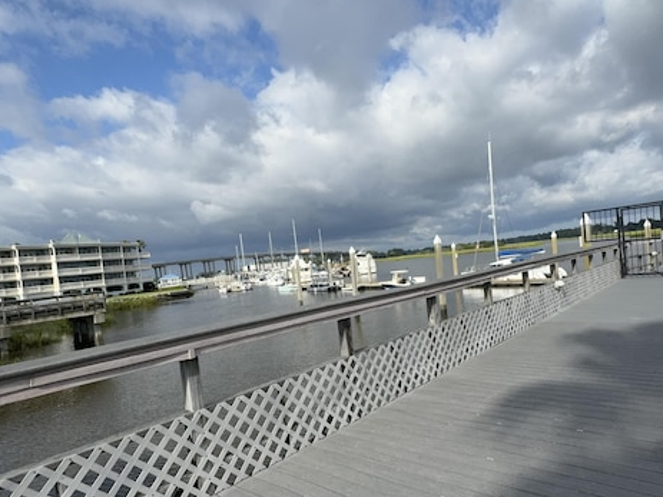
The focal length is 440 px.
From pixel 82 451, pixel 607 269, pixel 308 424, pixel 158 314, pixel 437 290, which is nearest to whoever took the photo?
pixel 82 451

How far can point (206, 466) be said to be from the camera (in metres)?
2.57

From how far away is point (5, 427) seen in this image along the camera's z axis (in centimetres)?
1058

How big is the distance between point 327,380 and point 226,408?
3.17 ft

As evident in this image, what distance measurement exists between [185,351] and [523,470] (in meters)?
2.07

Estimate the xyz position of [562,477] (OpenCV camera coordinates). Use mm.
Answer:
(1278, 1276, 2302)

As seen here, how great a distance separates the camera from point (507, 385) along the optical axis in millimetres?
3920

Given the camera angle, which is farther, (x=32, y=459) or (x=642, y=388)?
(x=32, y=459)

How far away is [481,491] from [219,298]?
176ft

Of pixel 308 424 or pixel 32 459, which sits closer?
pixel 308 424

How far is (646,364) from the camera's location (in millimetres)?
4096

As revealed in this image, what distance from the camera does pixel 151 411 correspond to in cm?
1057

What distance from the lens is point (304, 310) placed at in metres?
3.16

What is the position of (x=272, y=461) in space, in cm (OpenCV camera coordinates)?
(-40, 145, 289)

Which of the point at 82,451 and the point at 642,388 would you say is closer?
the point at 82,451

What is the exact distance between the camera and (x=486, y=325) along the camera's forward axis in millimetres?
5409

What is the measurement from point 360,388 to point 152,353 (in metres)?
1.85

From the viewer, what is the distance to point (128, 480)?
2.25 metres

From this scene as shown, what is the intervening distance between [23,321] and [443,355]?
25282mm

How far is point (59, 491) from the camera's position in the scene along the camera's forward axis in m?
2.06

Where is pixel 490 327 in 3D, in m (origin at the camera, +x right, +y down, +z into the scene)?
(2.04, 1.03, 5.50)

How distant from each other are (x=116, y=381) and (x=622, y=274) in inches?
600

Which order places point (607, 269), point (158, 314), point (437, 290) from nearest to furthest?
point (437, 290) → point (607, 269) → point (158, 314)
